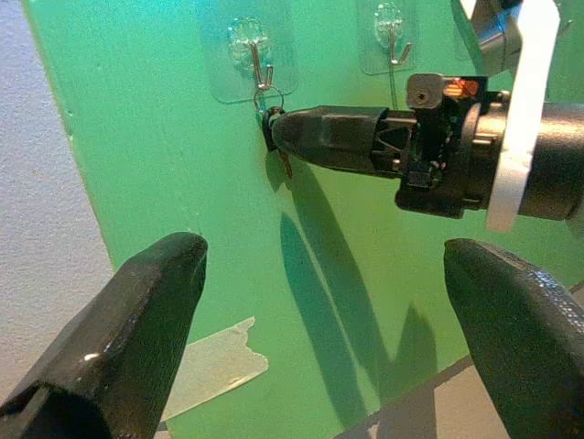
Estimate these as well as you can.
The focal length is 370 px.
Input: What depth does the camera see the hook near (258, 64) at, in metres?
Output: 0.204
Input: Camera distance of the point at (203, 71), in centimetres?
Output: 19.3
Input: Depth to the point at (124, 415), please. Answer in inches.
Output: 2.4
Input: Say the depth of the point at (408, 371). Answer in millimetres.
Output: 321
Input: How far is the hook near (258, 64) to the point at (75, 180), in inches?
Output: 4.4
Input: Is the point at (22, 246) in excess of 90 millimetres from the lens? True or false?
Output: true
